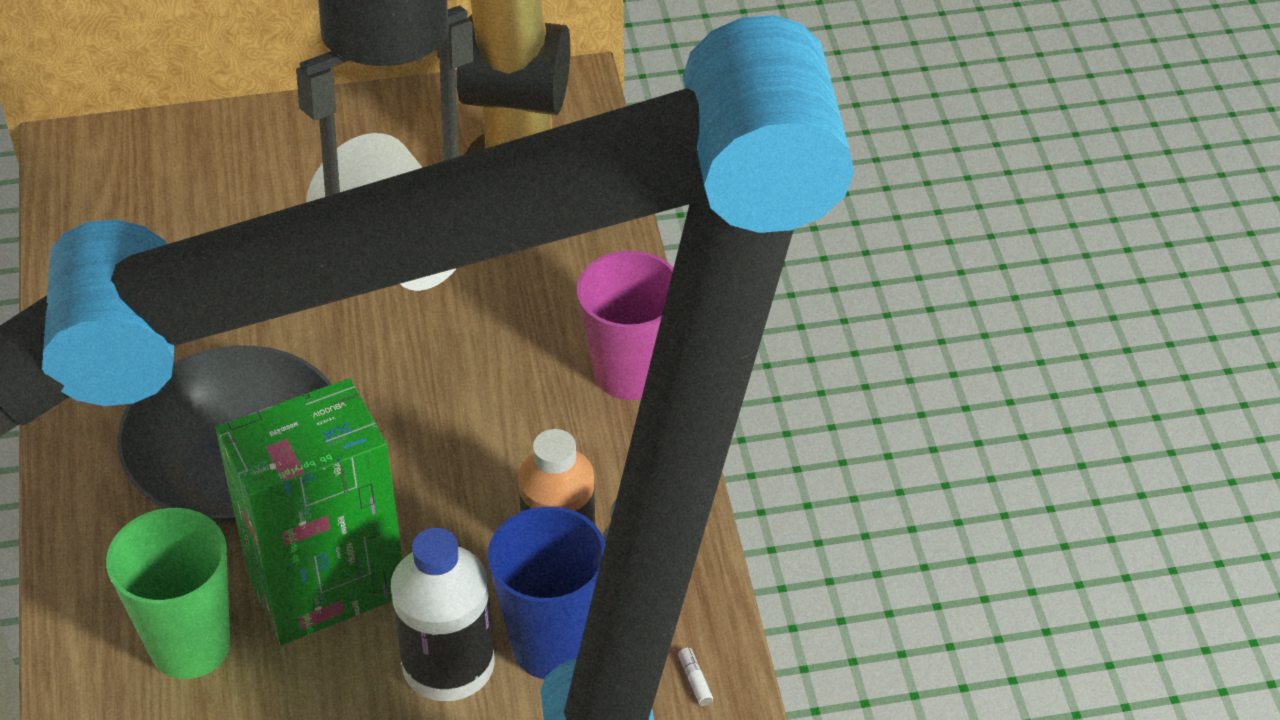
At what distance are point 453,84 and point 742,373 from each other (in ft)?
1.369

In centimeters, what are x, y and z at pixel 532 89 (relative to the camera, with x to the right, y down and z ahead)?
(-8.5, -21.4, 181.0)

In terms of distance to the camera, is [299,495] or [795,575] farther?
[795,575]

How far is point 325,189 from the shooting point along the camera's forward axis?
1.454 metres

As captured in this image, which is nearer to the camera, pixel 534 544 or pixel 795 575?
pixel 534 544

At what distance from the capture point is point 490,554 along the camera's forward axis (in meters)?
1.549

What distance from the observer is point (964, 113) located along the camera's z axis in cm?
327.6

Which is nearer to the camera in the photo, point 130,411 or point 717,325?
point 717,325

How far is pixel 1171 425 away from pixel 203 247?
1.955 m

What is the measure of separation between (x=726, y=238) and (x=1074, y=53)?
241.6cm

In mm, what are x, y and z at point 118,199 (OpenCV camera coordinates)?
(-440, -136, 1935)

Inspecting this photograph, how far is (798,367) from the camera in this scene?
2.955 metres

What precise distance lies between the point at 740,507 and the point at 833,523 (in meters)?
0.115

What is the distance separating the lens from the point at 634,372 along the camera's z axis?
1.755 meters

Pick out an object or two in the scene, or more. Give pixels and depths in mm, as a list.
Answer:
- cup [172, 570]: 1615 mm
- bottle [443, 618]: 1531 mm

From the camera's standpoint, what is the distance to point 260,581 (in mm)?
1610

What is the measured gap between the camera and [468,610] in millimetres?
1536

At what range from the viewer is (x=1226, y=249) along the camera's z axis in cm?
309.4
